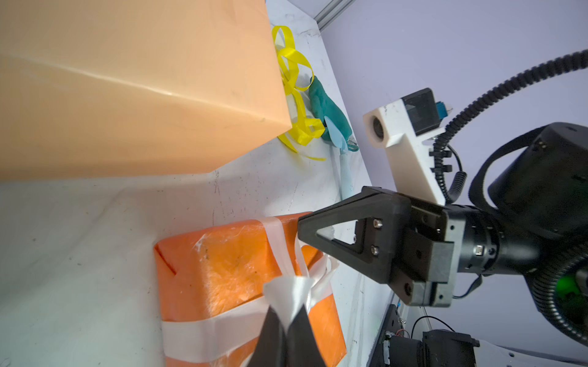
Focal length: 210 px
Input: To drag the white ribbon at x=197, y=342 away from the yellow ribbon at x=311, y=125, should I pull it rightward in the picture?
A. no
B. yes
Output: A
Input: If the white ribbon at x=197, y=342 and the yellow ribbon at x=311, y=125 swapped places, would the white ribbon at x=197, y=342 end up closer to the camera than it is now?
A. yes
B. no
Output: B
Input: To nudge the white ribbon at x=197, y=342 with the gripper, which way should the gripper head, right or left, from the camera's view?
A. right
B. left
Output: B
